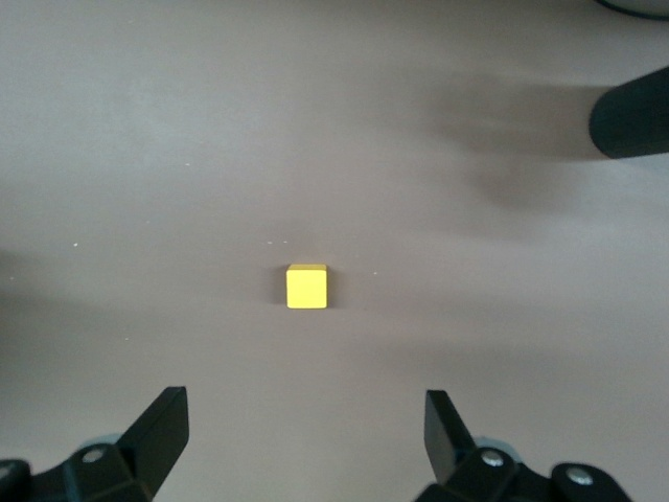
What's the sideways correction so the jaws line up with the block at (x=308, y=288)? 2.2 centimetres to the left, approximately.
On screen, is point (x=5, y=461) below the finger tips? Yes.
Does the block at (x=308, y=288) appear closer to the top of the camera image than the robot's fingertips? Yes.
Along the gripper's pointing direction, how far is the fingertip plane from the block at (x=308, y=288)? Something like 34.9 centimetres.
